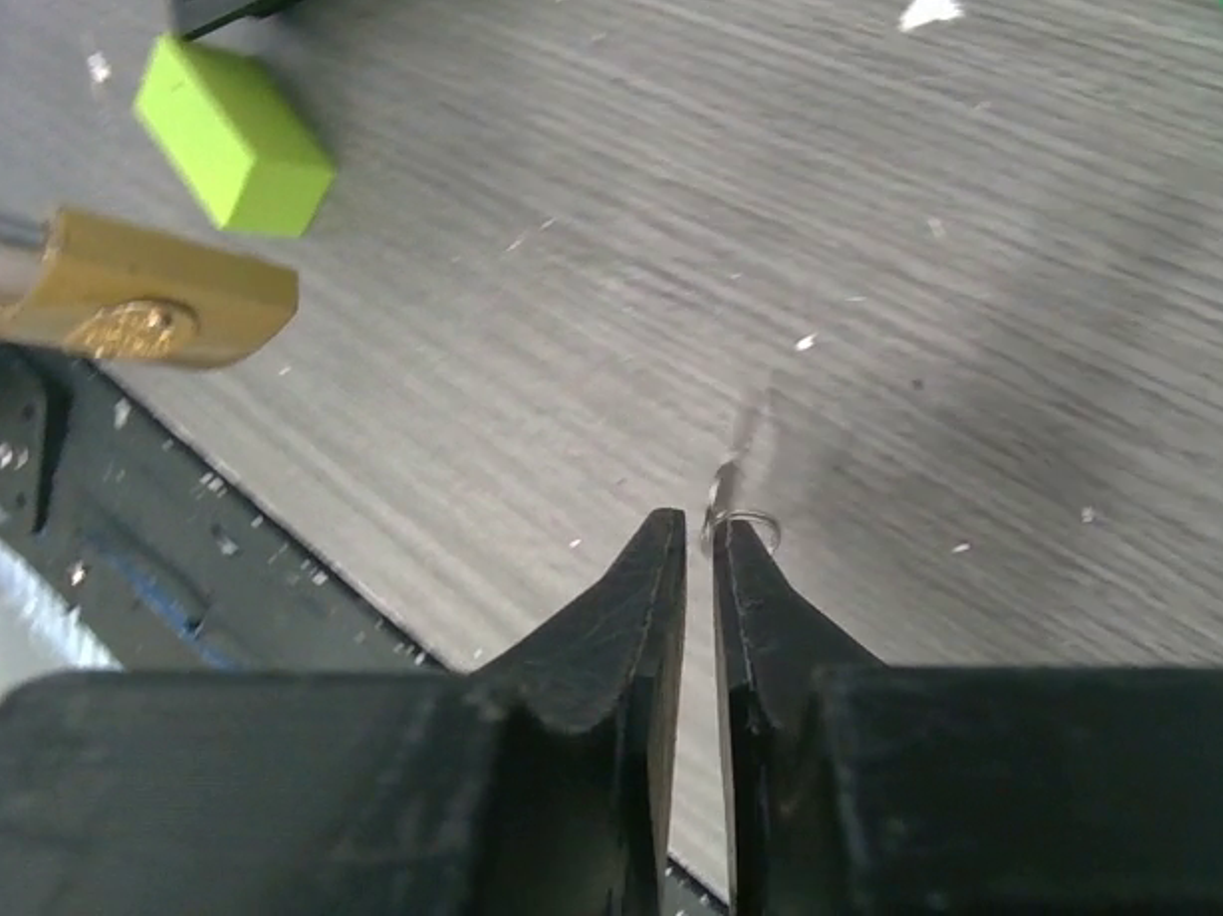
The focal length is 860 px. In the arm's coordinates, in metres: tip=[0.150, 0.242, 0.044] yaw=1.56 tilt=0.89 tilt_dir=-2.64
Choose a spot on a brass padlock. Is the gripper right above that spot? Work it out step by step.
Brass padlock: pixel (134, 311)
Spot straight below the gripper: (786, 503)
Gap right in the picture ~ -0.054 m
Gap up in the picture ~ 0.038 m
Picture right, in the arm's axes = (cos(yaw), sin(yaw)) = (cos(1.56), sin(1.56)) = (0.011, 1.000)
Picture up, in the arm's axes = (-sin(yaw), cos(yaw)) = (-1.000, 0.011)
Move = gap right * picture right + gap up * picture up = -0.054 * (0.011, 1.000) + 0.038 * (-1.000, 0.011) = (-0.039, -0.054) m
New position = tip + move = (0.150, 0.242) + (-0.039, -0.054) = (0.111, 0.188) m
Distance to move = sqrt((-0.039)**2 + (-0.054)**2) = 0.067 m
Lined up (within 0.02 m)? 0.067 >= 0.02, so no
